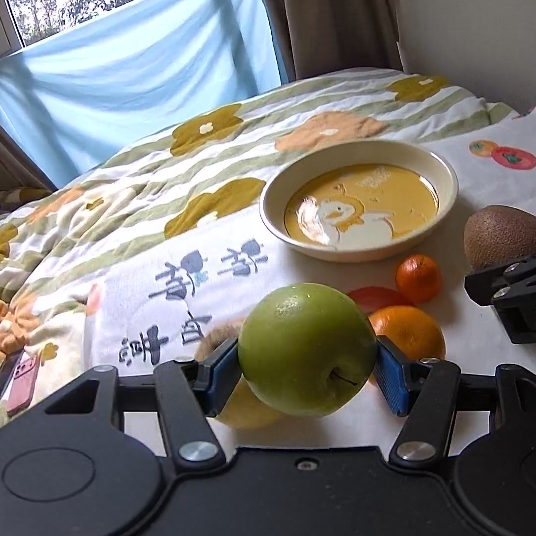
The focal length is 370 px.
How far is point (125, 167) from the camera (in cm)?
112.1
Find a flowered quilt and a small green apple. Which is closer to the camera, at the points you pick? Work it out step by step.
Flowered quilt: at (4, 284), depth ~ 77.5 cm
Small green apple: at (306, 342), depth ~ 12.0 cm
Depths: 12.0 < 77.5
Answer: small green apple
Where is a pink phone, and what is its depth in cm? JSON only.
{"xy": [26, 373], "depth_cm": 56.7}
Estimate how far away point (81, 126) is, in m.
1.331
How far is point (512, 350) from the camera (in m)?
0.235
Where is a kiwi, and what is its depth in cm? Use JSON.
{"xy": [501, 234], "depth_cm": 16.4}
